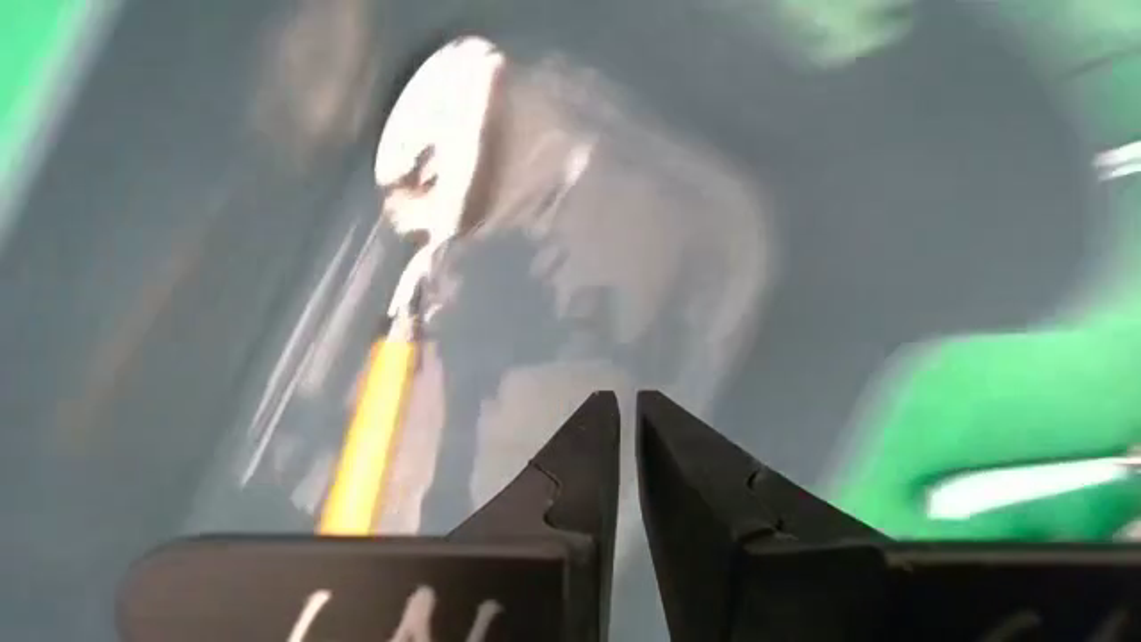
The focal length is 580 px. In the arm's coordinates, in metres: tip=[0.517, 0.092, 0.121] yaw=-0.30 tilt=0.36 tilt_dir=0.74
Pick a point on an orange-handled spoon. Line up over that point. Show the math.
Orange-handled spoon: at (378, 428)
Going straight down, the gripper lands at: (549, 364)
Error right in the picture ≈ -0.062 m
Error up in the picture ≈ -0.021 m
Picture right, in the arm's axes = (cos(yaw), sin(yaw)) = (cos(-0.30), sin(-0.30)) = (0.955, -0.296)
Picture up, in the arm's axes = (-sin(yaw), cos(yaw)) = (0.296, 0.955)
Move = error right × picture right + error up × picture up = -0.062 × (0.955, -0.296) + (-0.021) × (0.296, 0.955) = (-0.065, -0.002) m
Goal = tip + move = (0.517, 0.092) + (-0.065, -0.002) = (0.452, 0.090) m
Distance to move = √((-0.065)² + (-0.002)²) = 0.065 m
Lined up before the move (within 0.02 m)? 0.065 ≥ 0.02, so no
